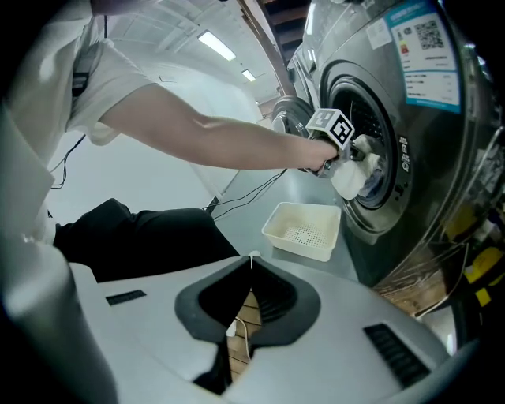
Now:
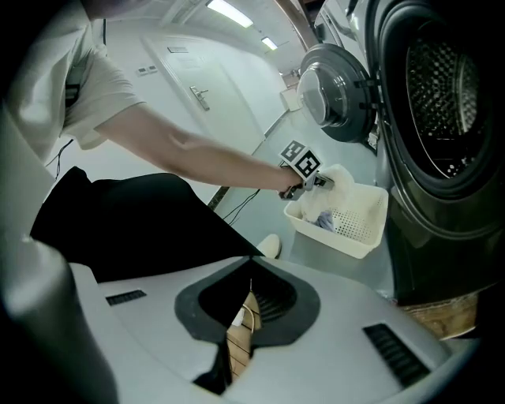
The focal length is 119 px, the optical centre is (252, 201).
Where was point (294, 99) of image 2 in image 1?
[268, 128]
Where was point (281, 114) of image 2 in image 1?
hidden
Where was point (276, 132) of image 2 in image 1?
hidden
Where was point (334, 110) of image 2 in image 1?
hidden
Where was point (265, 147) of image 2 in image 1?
[243, 174]
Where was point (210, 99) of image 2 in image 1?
hidden
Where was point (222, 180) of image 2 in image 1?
moved
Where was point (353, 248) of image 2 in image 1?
[320, 254]
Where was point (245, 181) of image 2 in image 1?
moved
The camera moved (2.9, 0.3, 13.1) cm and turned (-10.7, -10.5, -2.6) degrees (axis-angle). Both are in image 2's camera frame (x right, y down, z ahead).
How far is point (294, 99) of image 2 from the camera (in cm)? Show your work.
In image 1: (268, 128)
Lens distortion: too large to triangulate
Depth by eye ≈ 257.2 cm
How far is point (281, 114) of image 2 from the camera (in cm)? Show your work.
In image 1: hidden, so can't triangulate
Depth by eye ≈ 246.0 cm
